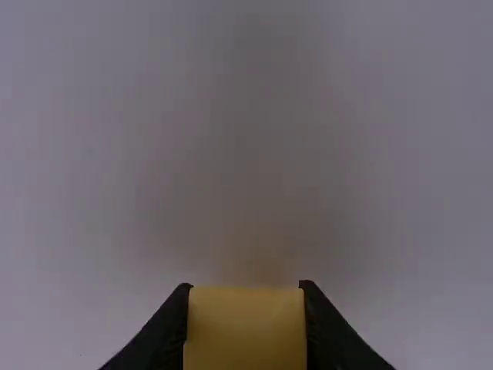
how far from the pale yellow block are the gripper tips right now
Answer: 16 mm
